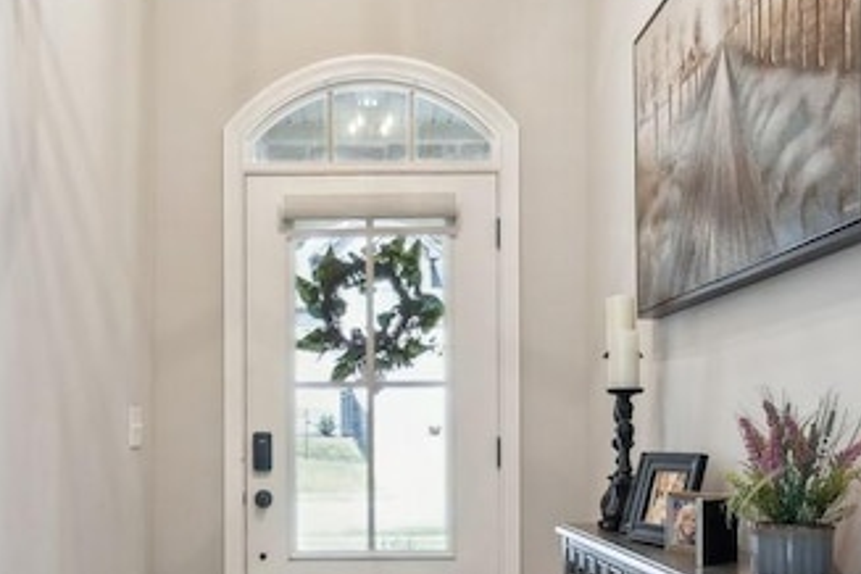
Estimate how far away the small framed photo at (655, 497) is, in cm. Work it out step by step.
Edges: (675, 451), (655, 546)
Physical size ≈ 21.7 cm
Apparent size = √((675 - 655)² + (546 - 451)²) = 97 px
Focal length ≈ 1220 px
Distance from the camera = focal length × physical size / apparent size = 1220 × 21.7 / 97 = 272.9 cm
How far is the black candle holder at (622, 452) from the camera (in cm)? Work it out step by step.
Edges: (627, 388), (612, 534)
Physical size ≈ 36.4 cm
Apparent size = √((627 - 612)² + (534 - 388)²) = 147 px
Distance from the camera = focal length × physical size / apparent size = 1220 × 36.4 / 147 = 302.1 cm
